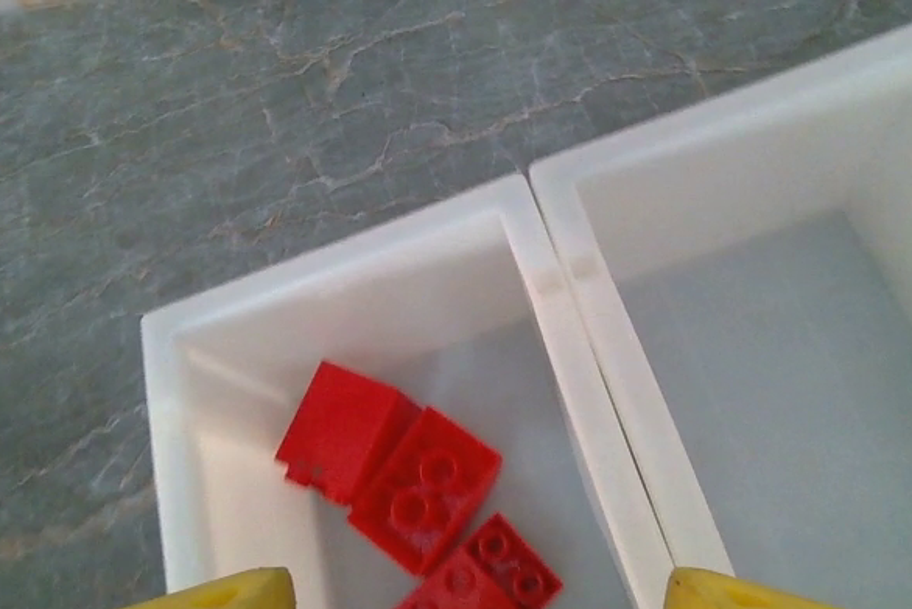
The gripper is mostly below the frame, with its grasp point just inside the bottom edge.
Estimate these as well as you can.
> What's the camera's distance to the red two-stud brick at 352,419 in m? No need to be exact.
0.20
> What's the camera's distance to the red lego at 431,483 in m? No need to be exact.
0.20
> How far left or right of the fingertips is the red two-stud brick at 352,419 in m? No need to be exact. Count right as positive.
-0.04
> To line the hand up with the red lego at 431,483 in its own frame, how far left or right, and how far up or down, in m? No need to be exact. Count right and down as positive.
[-0.02, 0.05]
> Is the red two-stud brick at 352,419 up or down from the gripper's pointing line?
down
